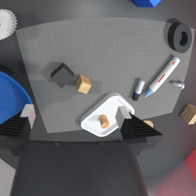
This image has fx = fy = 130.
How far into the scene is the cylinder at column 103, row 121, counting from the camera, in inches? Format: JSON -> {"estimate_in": 11.1}
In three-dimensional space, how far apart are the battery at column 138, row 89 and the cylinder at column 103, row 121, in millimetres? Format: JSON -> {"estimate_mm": 102}
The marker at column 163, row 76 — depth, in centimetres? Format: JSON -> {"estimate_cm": 25.8}
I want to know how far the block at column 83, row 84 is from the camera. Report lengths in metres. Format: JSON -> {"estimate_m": 0.211}
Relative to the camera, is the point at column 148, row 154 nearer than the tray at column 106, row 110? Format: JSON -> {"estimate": false}
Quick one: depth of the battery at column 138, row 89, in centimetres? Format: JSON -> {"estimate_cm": 26.7}
